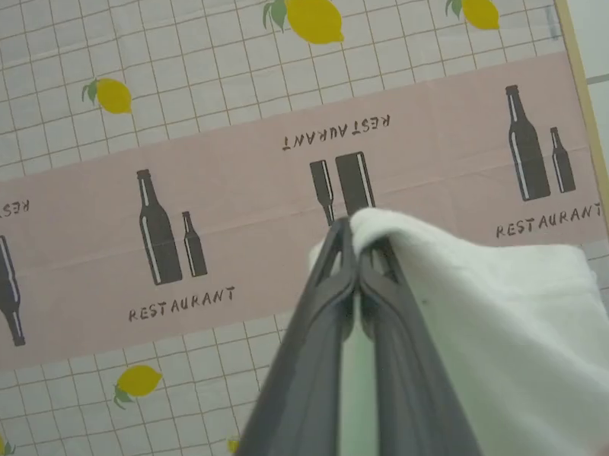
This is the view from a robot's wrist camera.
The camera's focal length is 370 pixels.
Question: From pixel (114, 175), how far is pixel (11, 177)? Give it in metres. Number only.
Answer: 0.17

Question: Compute the depth of pixel (312, 114) in camera coordinates. Give it in metres. Number only.
Answer: 0.57

Question: Is pixel (578, 96) in excess of 0.3 m from the lens?
Answer: yes

Question: Find the distance between pixel (150, 141) and the camera. Give it in metres. Number only.
Answer: 0.60

Question: What's the distance from my viewpoint to pixel (11, 177)? Give it in metres. Number only.
Answer: 0.63

Question: Could you estimate how far pixel (438, 131) is from the camera? Give it in metres. Number only.
Answer: 0.56

Question: Depth estimate for pixel (206, 236), please. Give it in metres. Number only.
Answer: 0.60

Question: please estimate depth for pixel (114, 175)
Give it in metres. Number only.
Answer: 0.61

